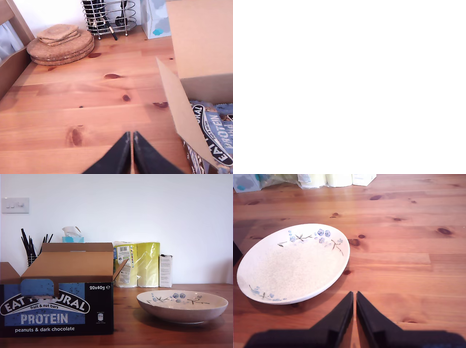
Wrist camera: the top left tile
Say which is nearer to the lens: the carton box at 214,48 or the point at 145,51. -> The carton box at 214,48
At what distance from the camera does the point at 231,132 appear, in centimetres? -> 23.9 centimetres
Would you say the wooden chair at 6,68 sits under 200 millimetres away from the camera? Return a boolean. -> False
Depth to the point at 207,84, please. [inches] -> 11.1 inches
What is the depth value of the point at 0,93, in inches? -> 18.7 inches
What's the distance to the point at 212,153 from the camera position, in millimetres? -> 217 millimetres
